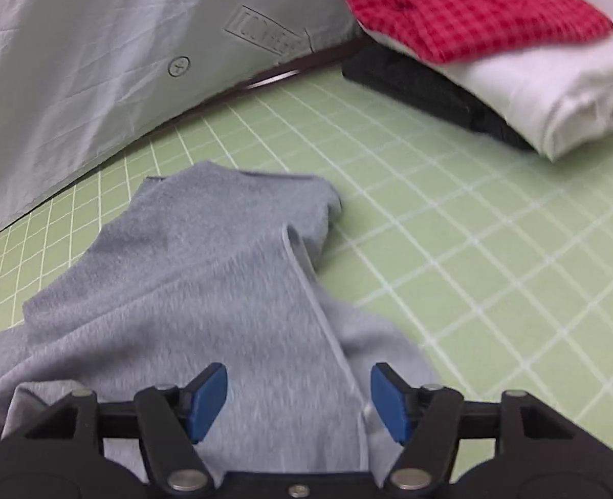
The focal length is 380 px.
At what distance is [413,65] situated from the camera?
1.256 feet

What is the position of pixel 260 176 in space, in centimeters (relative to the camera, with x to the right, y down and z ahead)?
(-4.2, -6.7, 34.4)

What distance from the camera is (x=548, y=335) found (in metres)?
0.20

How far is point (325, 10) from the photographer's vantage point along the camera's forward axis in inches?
17.50

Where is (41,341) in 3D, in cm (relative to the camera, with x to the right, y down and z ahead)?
(-19.4, 6.4, 22.5)

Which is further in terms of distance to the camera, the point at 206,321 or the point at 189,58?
the point at 189,58

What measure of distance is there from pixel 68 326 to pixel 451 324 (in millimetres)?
257

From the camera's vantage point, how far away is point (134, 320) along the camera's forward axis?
0.22 m

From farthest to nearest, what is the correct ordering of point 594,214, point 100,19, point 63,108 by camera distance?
point 63,108
point 100,19
point 594,214

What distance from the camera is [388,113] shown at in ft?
1.33

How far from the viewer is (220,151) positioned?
0.41m

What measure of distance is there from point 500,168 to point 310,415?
0.27 meters

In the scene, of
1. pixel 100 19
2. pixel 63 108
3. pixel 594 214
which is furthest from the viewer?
pixel 63 108

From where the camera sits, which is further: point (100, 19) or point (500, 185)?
point (100, 19)

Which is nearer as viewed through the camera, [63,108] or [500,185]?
[500,185]

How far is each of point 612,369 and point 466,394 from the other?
0.340ft

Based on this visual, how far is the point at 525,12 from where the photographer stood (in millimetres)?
256

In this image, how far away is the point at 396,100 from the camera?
0.42 metres

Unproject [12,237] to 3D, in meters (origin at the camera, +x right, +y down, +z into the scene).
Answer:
(-0.382, -0.023, 0.389)

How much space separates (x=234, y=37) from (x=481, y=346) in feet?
1.38

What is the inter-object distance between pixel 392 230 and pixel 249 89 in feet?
1.16

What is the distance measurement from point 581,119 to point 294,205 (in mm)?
268

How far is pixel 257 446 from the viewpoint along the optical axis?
177 millimetres
